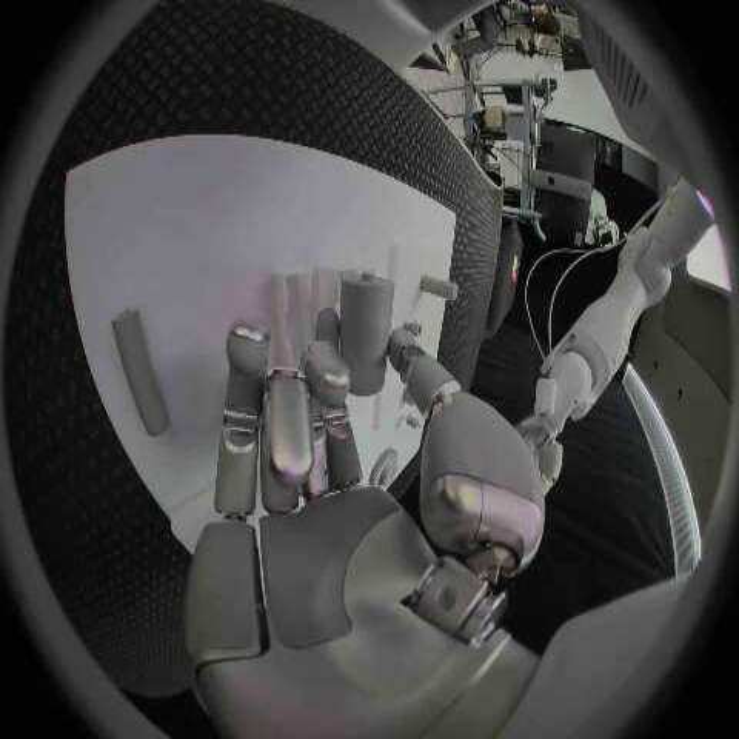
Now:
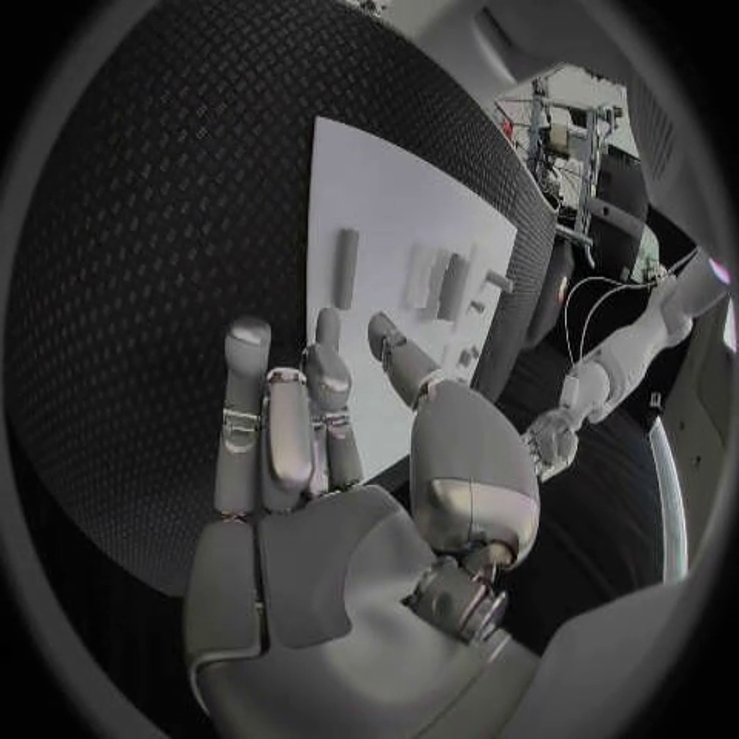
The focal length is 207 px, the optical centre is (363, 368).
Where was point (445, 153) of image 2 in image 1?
[313, 120]
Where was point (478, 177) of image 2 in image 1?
[384, 150]
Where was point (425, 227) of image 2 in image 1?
[289, 244]
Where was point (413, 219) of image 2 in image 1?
[259, 240]
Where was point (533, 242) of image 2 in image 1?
[478, 226]
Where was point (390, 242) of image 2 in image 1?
[221, 294]
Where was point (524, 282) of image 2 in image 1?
[475, 276]
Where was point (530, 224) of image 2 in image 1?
[473, 206]
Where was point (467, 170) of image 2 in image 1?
[361, 140]
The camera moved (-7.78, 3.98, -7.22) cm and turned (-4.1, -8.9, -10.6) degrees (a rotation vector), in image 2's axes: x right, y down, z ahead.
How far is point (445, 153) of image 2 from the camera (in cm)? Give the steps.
In image 1: (313, 120)
Lens distortion: too large to triangulate
Depth ≈ 15.9 cm
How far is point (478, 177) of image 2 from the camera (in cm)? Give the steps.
In image 1: (384, 150)
Lens distortion: too large to triangulate
Depth ≈ 19.5 cm
